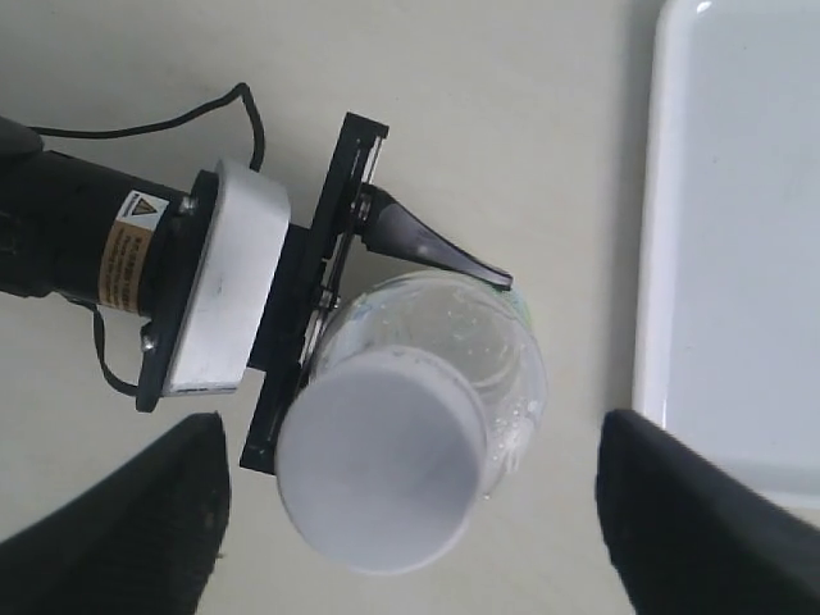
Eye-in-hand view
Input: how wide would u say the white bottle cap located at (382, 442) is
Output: I'd put it at 38 mm.
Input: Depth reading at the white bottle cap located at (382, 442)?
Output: About 114 mm.
